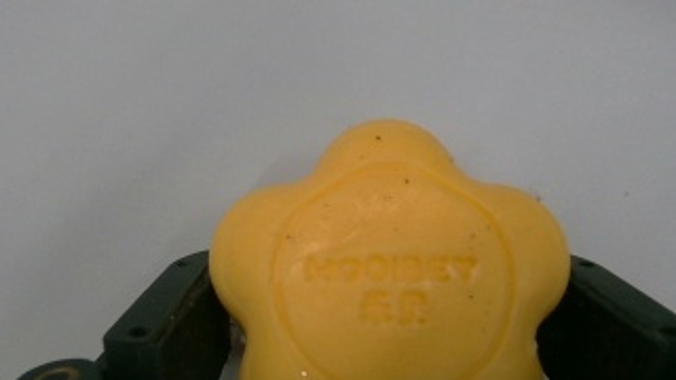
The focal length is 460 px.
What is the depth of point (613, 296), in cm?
7.6
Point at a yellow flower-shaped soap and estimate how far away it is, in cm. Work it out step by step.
Location: (389, 262)
Opposite edges: (218, 293), (558, 298)
Size in pixels = √((558 − 218)² + (298 − 293)²) = 340 px
Real size ≈ 5.4 cm
Distance = focal length × real size / size in pixels = 460 × 5.4 / 340 = 7.3 cm
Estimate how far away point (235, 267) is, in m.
0.07
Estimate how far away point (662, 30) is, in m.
0.12
